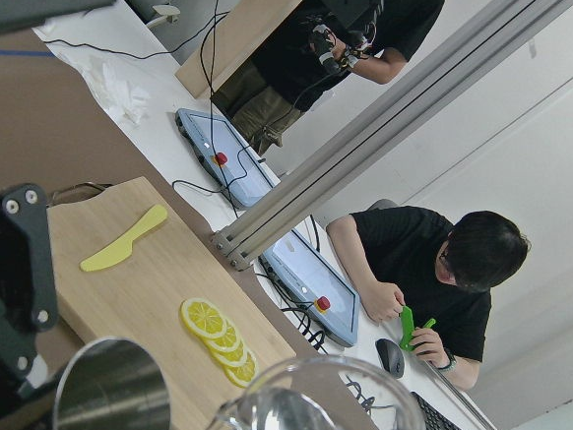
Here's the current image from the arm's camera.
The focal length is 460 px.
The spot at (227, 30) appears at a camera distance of 1.2 m.
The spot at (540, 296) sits 2.5 m from the camera.
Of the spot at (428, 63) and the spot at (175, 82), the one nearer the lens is the spot at (428, 63).
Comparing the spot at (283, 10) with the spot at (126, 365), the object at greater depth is the spot at (283, 10).
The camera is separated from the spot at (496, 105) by 2.3 m.
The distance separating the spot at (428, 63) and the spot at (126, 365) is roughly 0.5 m.
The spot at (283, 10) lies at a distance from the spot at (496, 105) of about 1.5 m.
